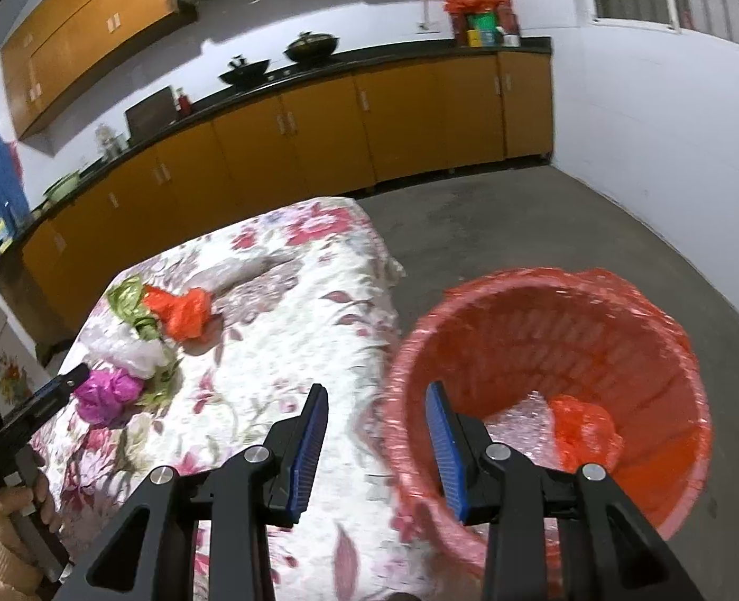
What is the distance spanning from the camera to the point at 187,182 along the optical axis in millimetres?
1542

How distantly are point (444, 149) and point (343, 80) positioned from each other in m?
0.687

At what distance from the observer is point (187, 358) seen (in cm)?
32.0

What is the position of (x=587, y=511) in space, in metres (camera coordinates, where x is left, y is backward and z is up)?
(-0.047, -0.047, -0.045)

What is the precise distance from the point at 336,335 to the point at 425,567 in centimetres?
21.0

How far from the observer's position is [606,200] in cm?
134.4

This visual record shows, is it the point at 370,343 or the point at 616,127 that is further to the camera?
the point at 616,127

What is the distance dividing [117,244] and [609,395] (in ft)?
7.899

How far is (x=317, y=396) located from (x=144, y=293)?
36.2 cm

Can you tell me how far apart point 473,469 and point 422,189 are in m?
1.830

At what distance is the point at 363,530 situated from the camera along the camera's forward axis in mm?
165

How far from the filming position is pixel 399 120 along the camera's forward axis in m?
1.541

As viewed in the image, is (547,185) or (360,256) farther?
(547,185)

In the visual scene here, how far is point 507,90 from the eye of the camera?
4.756 ft

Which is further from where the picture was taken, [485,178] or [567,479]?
[485,178]

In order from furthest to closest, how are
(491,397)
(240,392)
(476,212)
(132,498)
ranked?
(476,212)
(491,397)
(240,392)
(132,498)

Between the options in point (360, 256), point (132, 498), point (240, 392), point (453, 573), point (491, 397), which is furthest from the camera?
point (360, 256)

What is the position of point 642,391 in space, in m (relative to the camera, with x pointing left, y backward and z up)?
(-0.278, -0.234, -0.091)

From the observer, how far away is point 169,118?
1.662 metres

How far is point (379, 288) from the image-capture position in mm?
375

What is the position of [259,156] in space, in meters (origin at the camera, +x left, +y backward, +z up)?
(0.587, -1.550, 0.768)

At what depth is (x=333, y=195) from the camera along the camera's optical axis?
5.808 feet

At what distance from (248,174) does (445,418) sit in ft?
5.922
